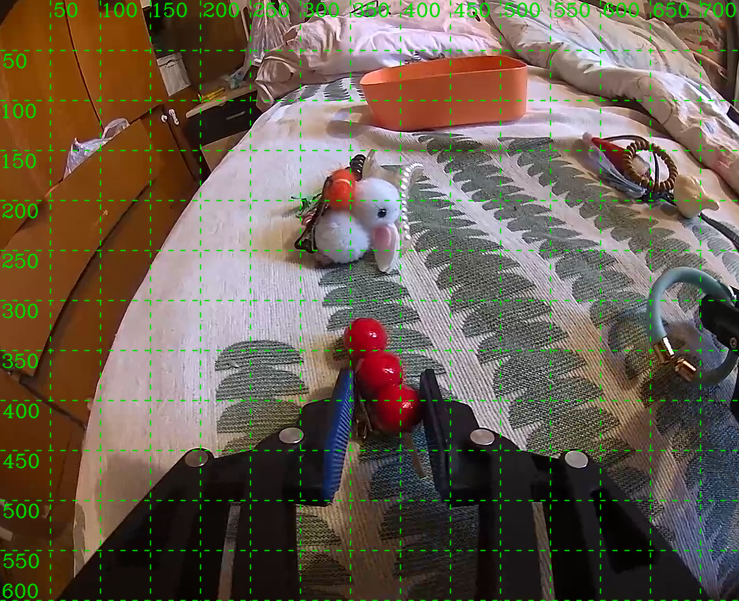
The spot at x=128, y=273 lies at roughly 74.4 cm from the camera.
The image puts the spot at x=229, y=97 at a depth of 106.9 cm.
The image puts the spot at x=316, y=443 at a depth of 7.7 cm.
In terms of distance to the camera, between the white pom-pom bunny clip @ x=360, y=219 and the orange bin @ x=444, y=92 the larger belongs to the orange bin.
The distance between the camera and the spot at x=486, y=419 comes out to 11.5 cm.
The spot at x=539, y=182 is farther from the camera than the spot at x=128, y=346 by 3.6 cm.
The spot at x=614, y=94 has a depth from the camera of 34.1 cm.
